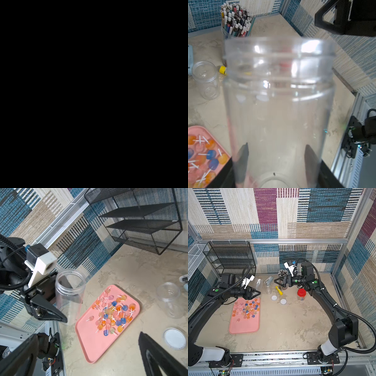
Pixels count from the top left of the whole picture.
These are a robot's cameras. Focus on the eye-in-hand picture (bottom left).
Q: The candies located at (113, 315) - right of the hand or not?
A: yes
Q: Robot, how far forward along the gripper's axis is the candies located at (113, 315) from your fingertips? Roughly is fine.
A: 30 cm
